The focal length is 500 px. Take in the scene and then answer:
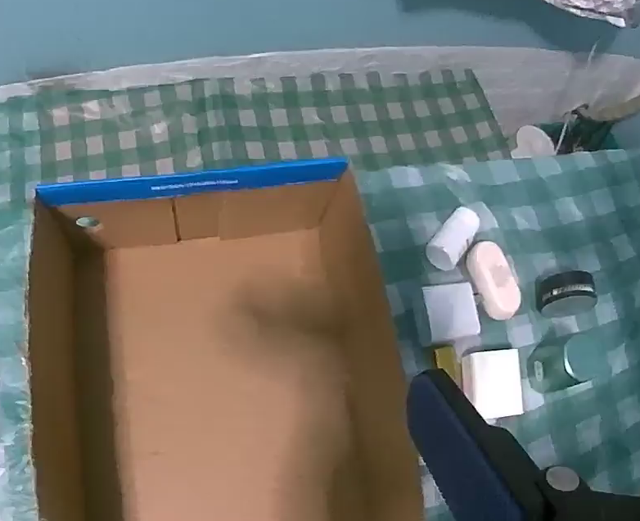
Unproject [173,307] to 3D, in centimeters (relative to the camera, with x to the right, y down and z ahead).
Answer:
(-12.2, 4.0, 40.6)

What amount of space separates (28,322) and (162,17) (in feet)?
2.182

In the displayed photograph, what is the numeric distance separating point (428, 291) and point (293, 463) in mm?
182

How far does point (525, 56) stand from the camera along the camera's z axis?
3.500 feet

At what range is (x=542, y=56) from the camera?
1081mm

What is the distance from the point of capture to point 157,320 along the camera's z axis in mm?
399

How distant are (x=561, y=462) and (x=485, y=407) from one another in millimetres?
126

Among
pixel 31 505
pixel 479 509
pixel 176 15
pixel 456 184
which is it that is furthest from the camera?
pixel 176 15

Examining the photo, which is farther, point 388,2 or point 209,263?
point 388,2

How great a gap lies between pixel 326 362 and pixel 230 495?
13.4cm

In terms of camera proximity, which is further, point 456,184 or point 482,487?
point 456,184

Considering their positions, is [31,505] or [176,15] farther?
[176,15]

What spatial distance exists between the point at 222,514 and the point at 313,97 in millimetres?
779

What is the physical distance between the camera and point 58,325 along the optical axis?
332 mm

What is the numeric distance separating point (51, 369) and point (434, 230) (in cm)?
36.3

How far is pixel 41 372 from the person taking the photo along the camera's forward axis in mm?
280

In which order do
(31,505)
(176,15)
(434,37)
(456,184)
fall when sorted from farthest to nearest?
(434,37) → (176,15) → (456,184) → (31,505)

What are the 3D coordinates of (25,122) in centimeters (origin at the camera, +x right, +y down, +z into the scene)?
(-54.3, -26.0, 79.8)

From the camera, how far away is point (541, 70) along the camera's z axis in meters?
1.137

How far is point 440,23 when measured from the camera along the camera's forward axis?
0.922 m

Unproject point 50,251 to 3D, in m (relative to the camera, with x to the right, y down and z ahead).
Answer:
(-0.196, -0.005, 0.329)

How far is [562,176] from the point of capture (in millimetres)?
553

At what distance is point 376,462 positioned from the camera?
1.184 ft
